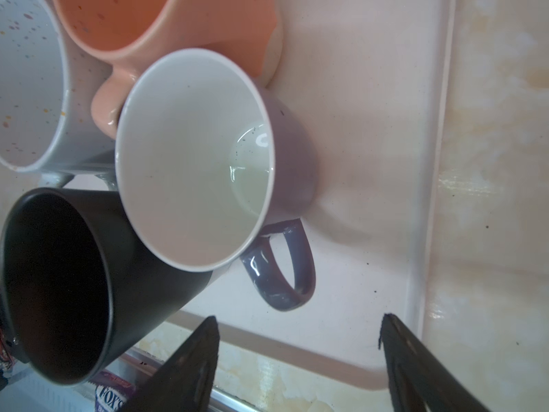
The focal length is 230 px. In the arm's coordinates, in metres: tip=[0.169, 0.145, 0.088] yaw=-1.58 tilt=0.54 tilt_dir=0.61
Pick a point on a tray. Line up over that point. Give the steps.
Tray: at (359, 80)
Where the gripper would land: (332, 273)
Offset right in the image ≈ 0.017 m
Offset up in the image ≈ 0.123 m
Image right, in the arm's axes = (cos(yaw), sin(yaw)) = (cos(-1.58), sin(-1.58)) = (-0.009, -1.000)
Image up, in the arm's axes = (-sin(yaw), cos(yaw)) = (1.000, -0.009)
Move = offset right * image right + offset up * image up = 0.017 * (-0.009, -1.000) + 0.123 * (1.000, -0.009) = (0.123, -0.018) m
New position = tip + move = (0.169, 0.145) + (0.123, -0.018) = (0.292, 0.127) m
Length of the move = sqrt(0.123^2 + (-0.018)^2) = 0.124 m
Lined up already (within 0.02 m)? 0.124 >= 0.02, so no
